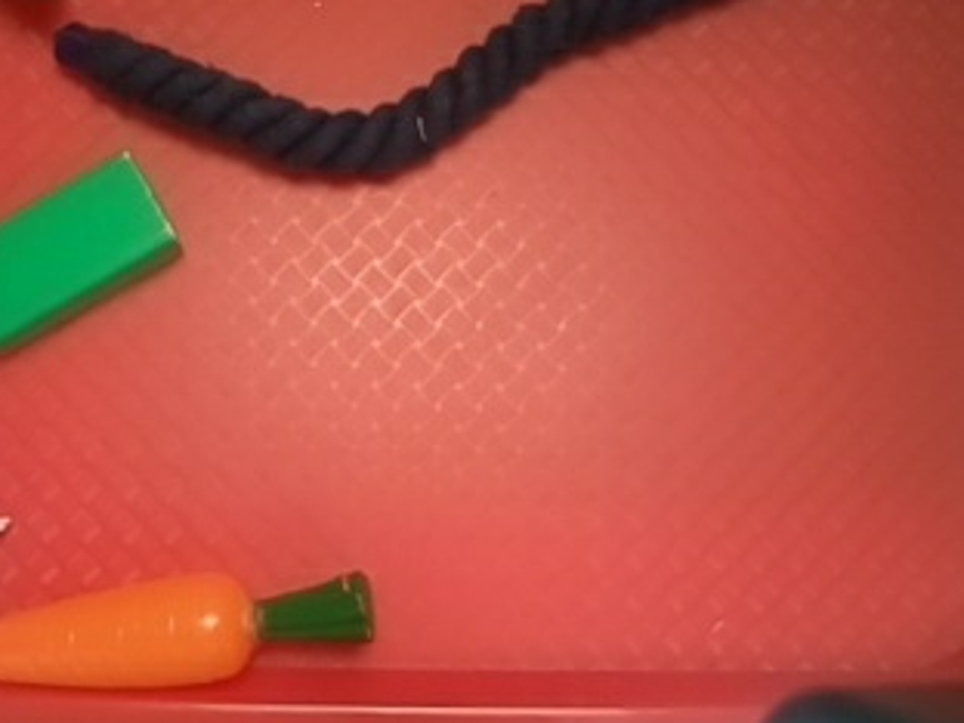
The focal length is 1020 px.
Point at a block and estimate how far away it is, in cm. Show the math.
Pixel: (60, 248)
Endpoints: (31, 206), (87, 303)
Span in pixels = √((87 − 31)² + (303 − 206)²) = 112 px
Physical span ≈ 3.2 cm
Distance = focal length × physical span ÷ span in pixels = 1020 × 3.2 ÷ 112 = 29.1 cm
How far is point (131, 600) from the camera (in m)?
0.272
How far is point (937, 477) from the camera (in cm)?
29.4
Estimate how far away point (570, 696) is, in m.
0.280
